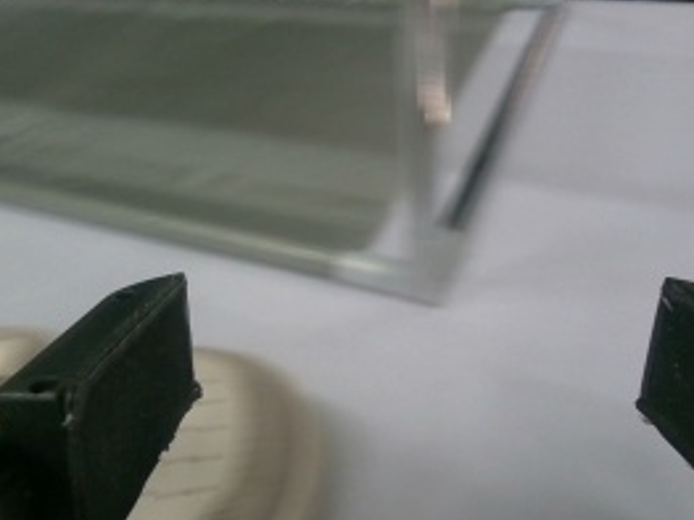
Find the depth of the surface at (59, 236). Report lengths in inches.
9.1 in
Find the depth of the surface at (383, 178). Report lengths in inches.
9.3 in
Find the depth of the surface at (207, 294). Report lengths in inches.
7.8 in
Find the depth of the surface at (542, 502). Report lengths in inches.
5.2 in
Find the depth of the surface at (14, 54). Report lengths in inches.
15.4 in
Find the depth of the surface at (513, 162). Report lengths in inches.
9.4 in
